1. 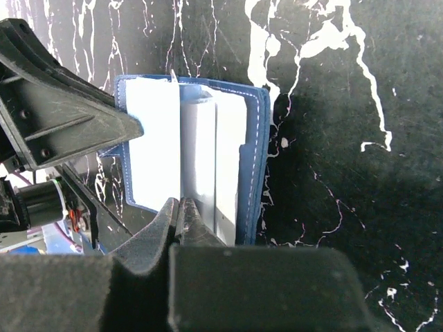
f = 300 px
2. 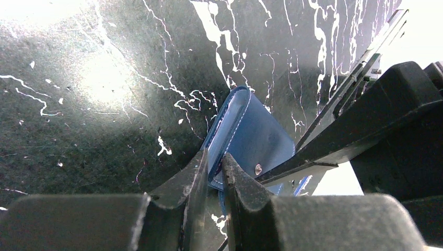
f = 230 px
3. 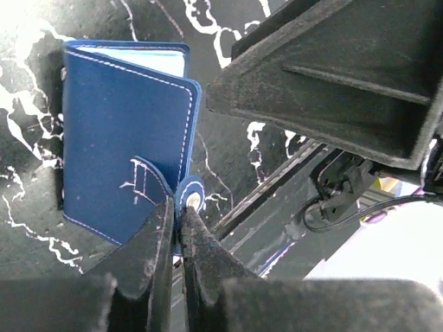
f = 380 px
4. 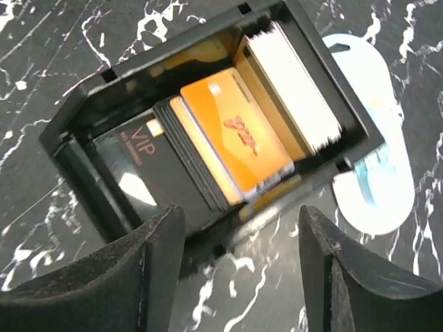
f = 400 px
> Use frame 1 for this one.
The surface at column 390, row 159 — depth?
I'd say 11.2 cm.
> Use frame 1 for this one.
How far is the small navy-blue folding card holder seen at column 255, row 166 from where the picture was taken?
It's about 14.1 cm away.
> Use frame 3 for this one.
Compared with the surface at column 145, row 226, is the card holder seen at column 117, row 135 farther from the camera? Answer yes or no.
yes
